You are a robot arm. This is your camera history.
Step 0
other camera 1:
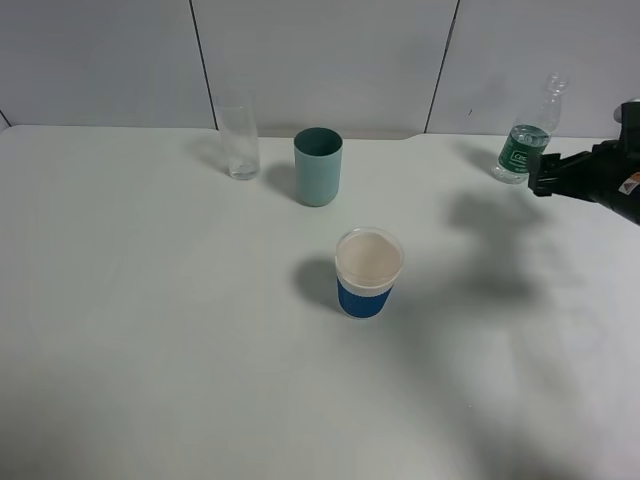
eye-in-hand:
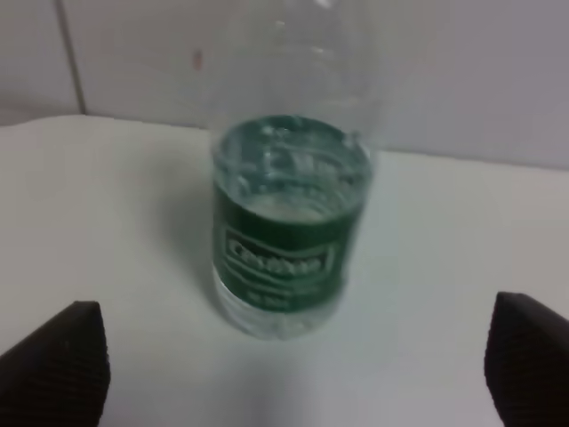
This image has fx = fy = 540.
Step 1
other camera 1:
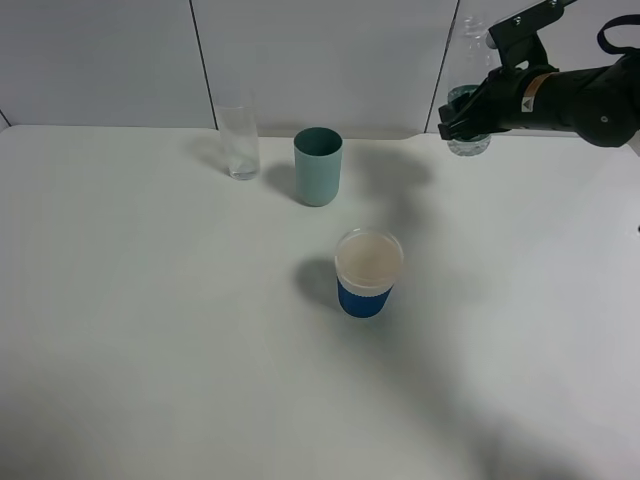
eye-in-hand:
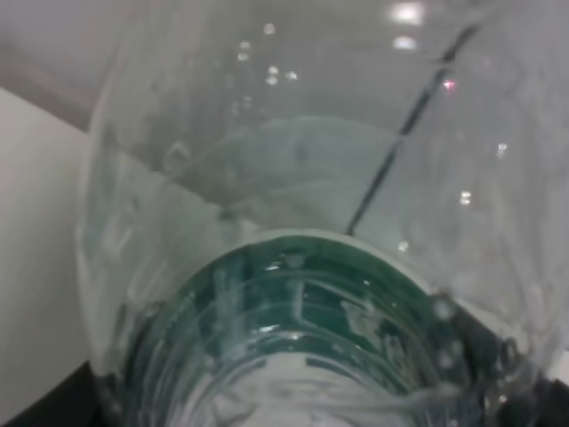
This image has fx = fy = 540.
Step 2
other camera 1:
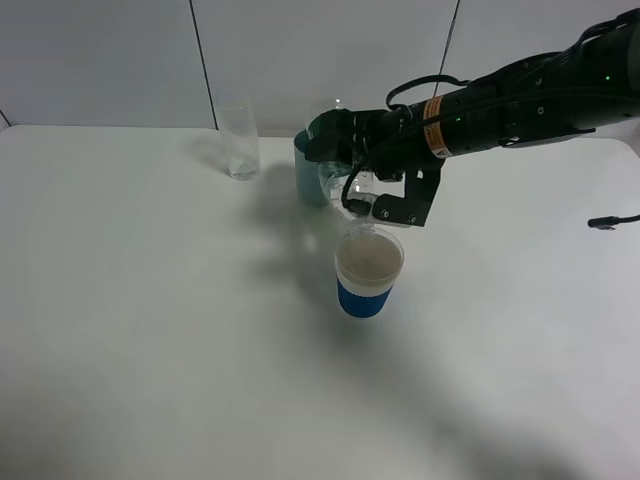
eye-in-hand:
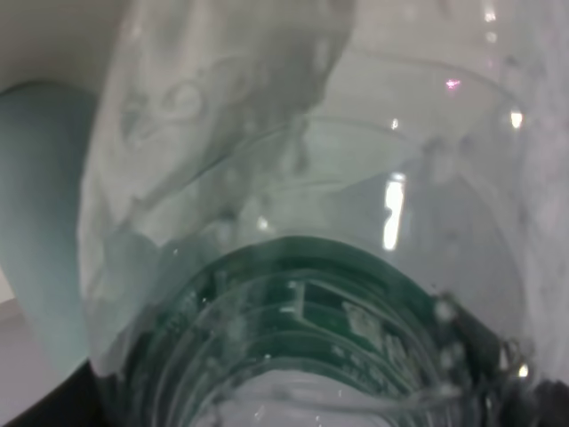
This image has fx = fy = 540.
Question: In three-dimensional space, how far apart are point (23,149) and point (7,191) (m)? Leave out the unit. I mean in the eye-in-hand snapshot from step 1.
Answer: 0.028

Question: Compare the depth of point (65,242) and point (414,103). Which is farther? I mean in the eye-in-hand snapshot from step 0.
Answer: point (414,103)

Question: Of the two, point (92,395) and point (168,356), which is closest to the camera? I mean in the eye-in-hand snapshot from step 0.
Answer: point (92,395)

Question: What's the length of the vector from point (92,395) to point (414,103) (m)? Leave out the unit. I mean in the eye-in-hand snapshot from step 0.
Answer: 0.278

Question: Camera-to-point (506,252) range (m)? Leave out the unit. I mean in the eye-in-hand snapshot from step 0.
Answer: 0.269

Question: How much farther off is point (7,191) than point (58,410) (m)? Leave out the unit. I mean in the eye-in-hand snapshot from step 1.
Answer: 0.169

